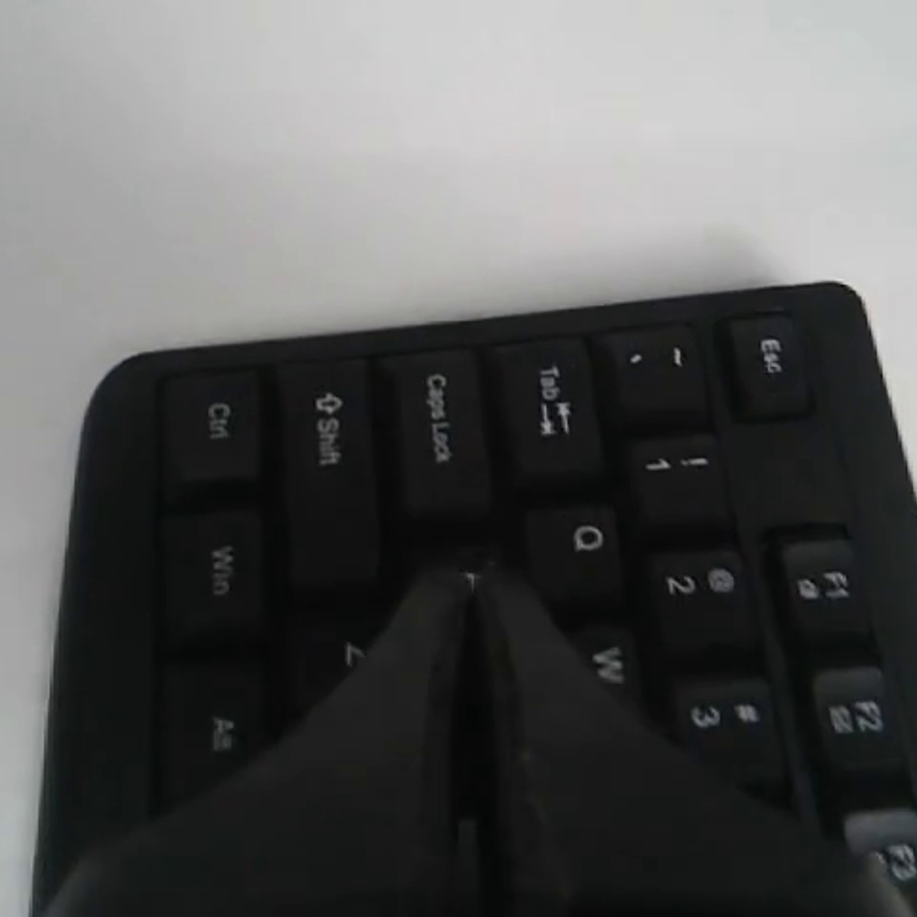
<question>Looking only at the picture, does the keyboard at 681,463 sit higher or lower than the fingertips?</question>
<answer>higher</answer>
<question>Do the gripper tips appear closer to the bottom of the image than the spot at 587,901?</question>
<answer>no</answer>
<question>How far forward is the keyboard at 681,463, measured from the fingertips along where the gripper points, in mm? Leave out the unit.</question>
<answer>40</answer>
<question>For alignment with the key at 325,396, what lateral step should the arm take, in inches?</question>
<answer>left by 0.9</answer>
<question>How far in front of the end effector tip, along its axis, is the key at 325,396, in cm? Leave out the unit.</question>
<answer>5.0</answer>
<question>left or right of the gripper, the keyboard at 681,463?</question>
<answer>right</answer>
